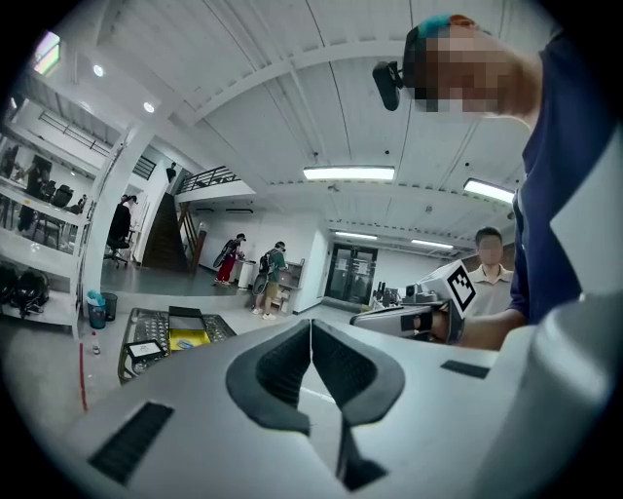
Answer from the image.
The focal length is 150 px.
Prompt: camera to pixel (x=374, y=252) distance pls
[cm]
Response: 551.8 cm from the camera.

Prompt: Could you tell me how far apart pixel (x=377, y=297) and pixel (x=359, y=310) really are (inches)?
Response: About 58.5 in apart.

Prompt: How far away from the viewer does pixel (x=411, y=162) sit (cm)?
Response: It's roughly 162.9 cm from the lens.

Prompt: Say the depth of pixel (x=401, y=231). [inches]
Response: It's roughly 152.1 in from the lens.

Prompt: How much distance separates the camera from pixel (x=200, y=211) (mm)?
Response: Pixel (x=200, y=211) sits about 5410 mm away.

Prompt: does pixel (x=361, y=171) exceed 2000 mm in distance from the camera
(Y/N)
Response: N

